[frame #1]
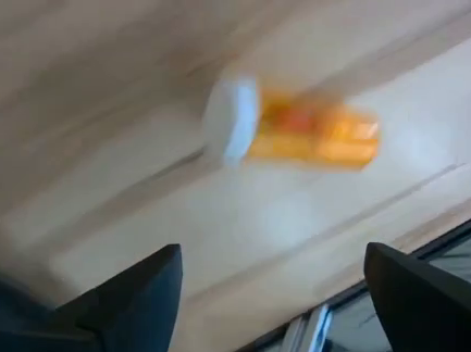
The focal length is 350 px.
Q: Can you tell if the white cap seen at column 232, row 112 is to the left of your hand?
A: yep
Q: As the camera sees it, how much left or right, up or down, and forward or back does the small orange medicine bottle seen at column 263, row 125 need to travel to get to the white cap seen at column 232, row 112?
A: 10 mm left, 3 mm up, 4 mm back
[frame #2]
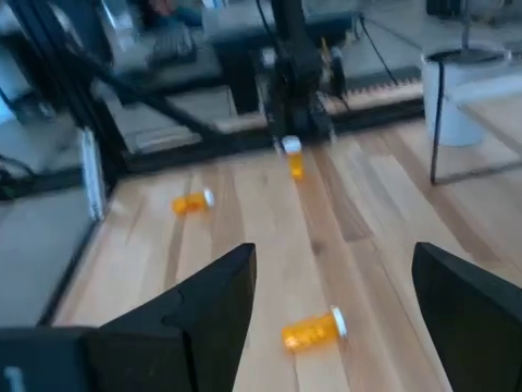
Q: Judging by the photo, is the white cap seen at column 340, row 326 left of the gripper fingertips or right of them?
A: right
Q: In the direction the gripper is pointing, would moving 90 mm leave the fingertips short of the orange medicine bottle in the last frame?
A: yep
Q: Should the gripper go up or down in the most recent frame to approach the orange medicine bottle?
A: down
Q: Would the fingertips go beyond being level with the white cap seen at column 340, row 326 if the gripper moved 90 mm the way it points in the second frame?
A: nope
